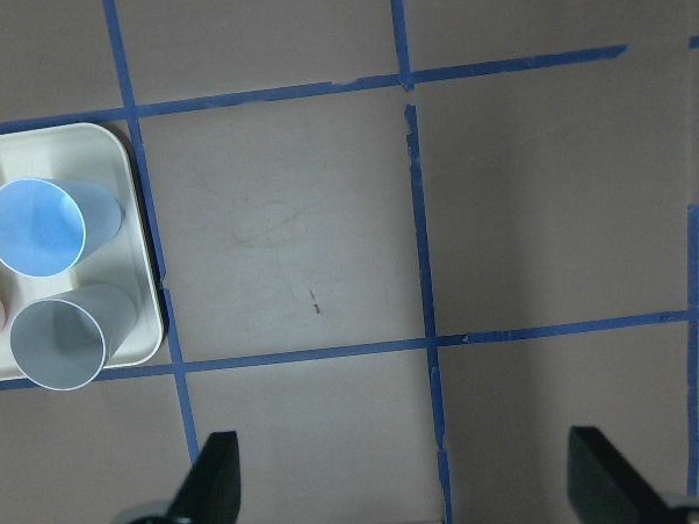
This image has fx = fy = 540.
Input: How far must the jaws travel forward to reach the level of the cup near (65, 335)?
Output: Depth-wise, along the approach, the cup near (65, 335) lies in front of the fingers by 31.2 centimeters.
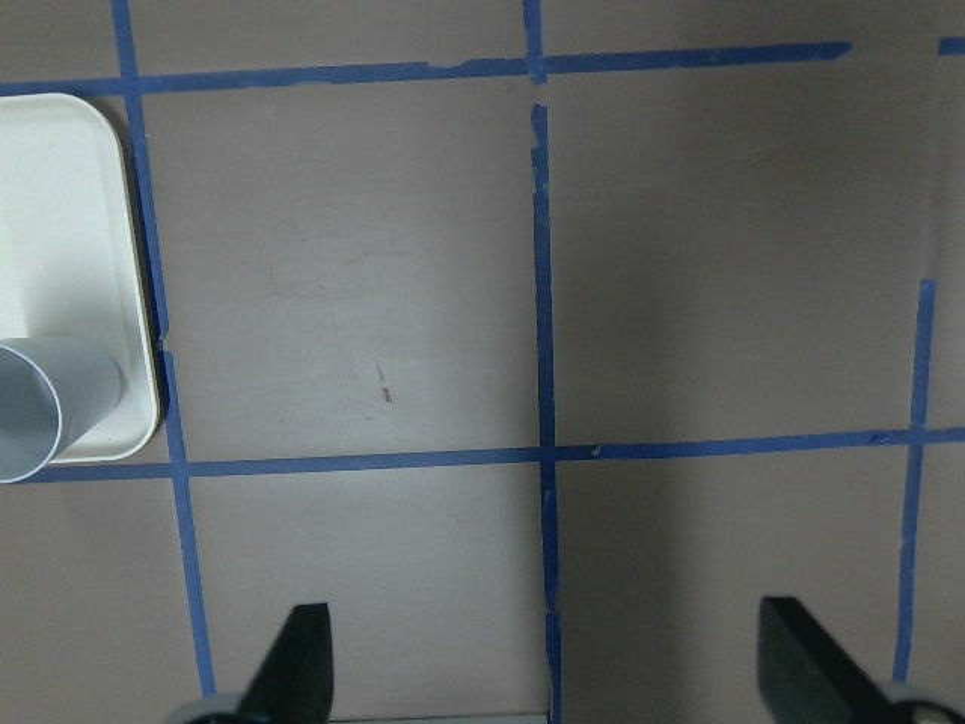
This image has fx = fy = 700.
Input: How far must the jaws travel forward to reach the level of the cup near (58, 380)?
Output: Depth-wise, along the approach, the cup near (58, 380) lies in front of the fingers by 21.1 centimeters.
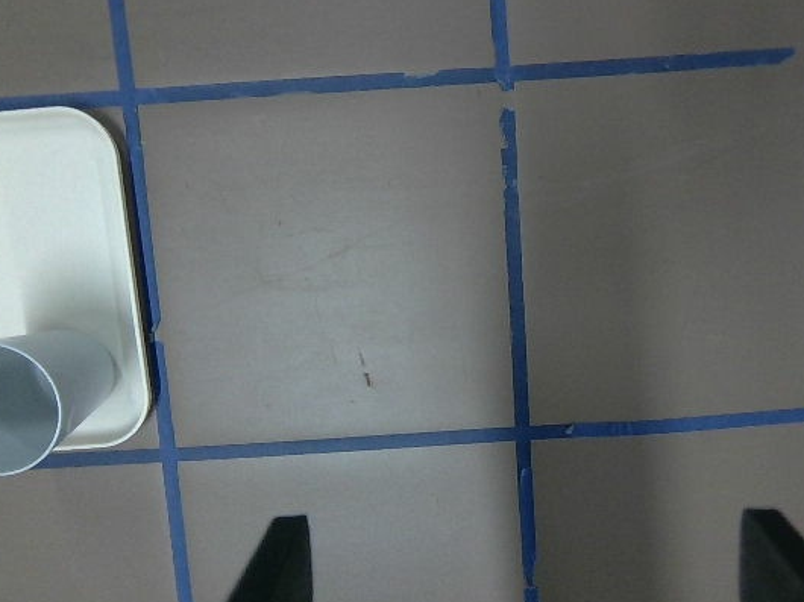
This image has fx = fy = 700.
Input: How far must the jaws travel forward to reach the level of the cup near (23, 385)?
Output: Depth-wise, along the approach, the cup near (23, 385) lies in front of the fingers by 28.6 centimeters.
